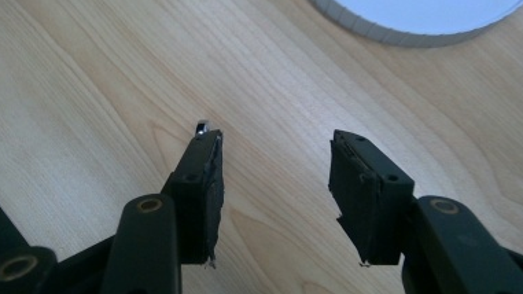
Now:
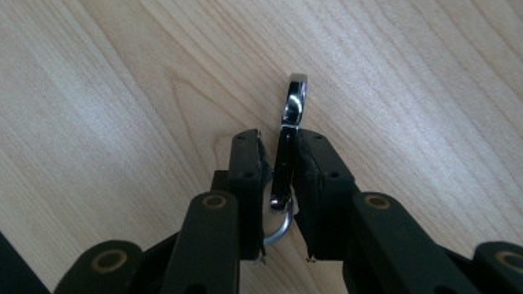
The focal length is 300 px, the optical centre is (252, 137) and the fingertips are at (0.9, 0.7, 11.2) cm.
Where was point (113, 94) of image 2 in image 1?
[115, 139]
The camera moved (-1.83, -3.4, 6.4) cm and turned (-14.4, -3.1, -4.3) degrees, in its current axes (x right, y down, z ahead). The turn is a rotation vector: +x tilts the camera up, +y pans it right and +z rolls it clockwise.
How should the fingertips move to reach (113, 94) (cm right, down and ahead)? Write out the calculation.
In image 1: (115, 139)
Lens distortion: small
Without the rotation = (115, 139) rotated by (14.4, 3.1, 4.3) degrees = (133, 53)
Parallax in y = 53 - 94 = -41 px
Pixels from centre = 53 - 137 = -84 px
Depth = (focal length * move down - pixels from centre * move ahead) / parallax = (300 * (-3.4) - (-84) * 6.4) / (-41) = (-1020 - (-537.6)) / (-41) = -482.4 / (-41) = 11.8 cm
Right of the camera = (x - centre x) * depth / focal length = (113 - 252) * 11.8 / 300 = -5.5 cm
Down from the camera = (y - centre y) * depth / focal length = (94 - 137) * 11.8 / 300 = -1.7 cm
Offset = (right, down, depth) - fingertips = (-5.5, -1.7, 11.8) - (0.9, 0.7, 11.2) = (-6.4, -2.4, 0.6) cm
Between the fingers? no
